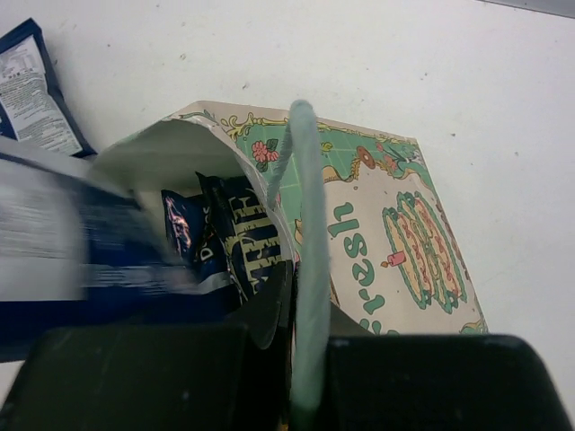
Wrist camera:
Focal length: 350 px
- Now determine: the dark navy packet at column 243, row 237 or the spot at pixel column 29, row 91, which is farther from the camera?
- The spot at pixel column 29, row 91, by depth.
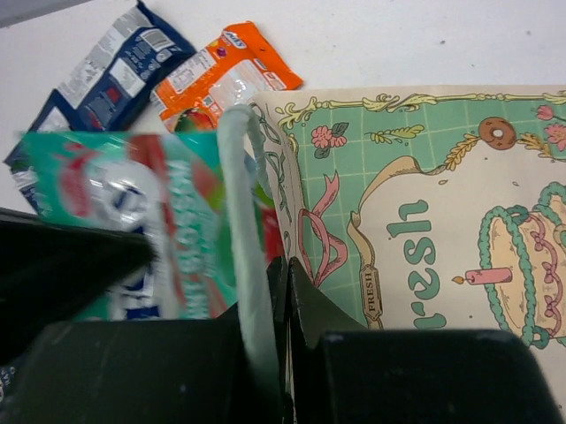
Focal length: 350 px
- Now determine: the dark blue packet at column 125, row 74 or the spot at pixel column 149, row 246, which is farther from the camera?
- The dark blue packet at column 125, row 74, by depth.
